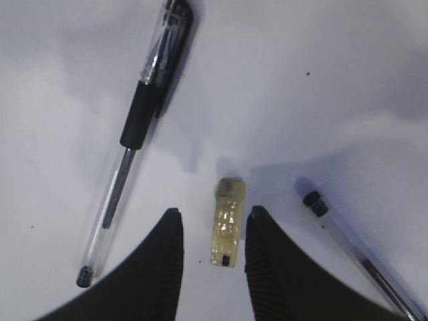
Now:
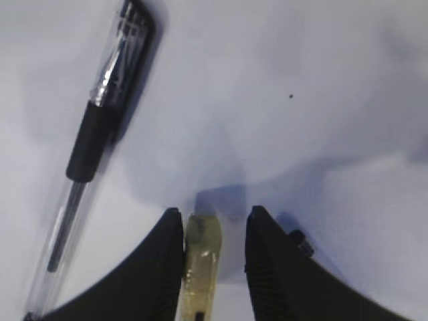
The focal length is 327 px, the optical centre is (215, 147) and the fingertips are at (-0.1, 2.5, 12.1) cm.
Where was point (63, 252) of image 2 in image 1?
[116, 210]
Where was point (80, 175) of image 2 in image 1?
[132, 144]
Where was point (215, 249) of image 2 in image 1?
[240, 200]
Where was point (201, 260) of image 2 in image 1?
[228, 209]
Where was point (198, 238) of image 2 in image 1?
[226, 193]
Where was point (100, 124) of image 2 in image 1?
[148, 101]
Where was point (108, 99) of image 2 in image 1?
[154, 79]
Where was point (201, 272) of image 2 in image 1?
[228, 219]
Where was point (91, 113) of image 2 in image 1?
[141, 91]
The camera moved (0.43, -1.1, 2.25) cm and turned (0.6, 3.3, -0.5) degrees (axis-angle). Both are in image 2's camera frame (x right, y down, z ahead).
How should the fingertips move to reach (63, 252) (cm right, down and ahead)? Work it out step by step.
Same point in image 1: (116, 210)
Lens distortion: small
Corrected for the turn = (116, 210) rotated by (-0.6, -3.3, 0.5) degrees = (94, 214)
Shift in y = 214 - 252 = -38 px
Pixels from centre = 214 - 147 = 67 px
Depth = (focal length · move down - pixels from centre · move ahead) / shift = (327 · (-1.1) - 67 · 2.25) / (-38) = (-359.7 - 150.75) / (-38) = -510.45 / (-38) = 13.4 cm
Right of the camera ≈ -6.1 cm
Down from the camera ≈ 4.2 cm
From the fingertips = (right, down, depth) - fingertips = (-6.1, 4.2, 13.4) - (-0.1, 2.5, 12.1) = (-6.0, 1.7, 1.3) cm
Would closing now pinch that exact spot? no
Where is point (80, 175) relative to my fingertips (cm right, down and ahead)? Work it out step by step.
Same point in image 1: (132, 144)
Lens distortion: small
Corrected for the turn = (132, 144) rotated by (-0.6, -3.3, 0.5) degrees = (112, 147)
Shift in x = 112 - 80 = 32 px
Pixels from centre = 112 - 215 = -103 px
Depth = (focal length · move right - pixels from centre · move ahead) / shift = (327 · 0.43 - (-103) · 2.25) / 32 = (140.61 - (-231.75)) / 32 = 372.36 / 32 = 11.6 cm
Right of the camera = (x - centre x) · depth / focal length = (80 - 215) · 11.6 / 327 = -4.8 cm
Down from the camera = (y - centre y) · depth / focal length = (175 - 147) · 11.6 / 327 = 1.0 cm
From the fingertips = (right, down, depth) - fingertips = (-4.8, 1.0, 11.6) - (-0.1, 2.5, 12.1) = (-4.7, -1.5, -0.5) cm
Would closing now pinch that exact spot? maybe
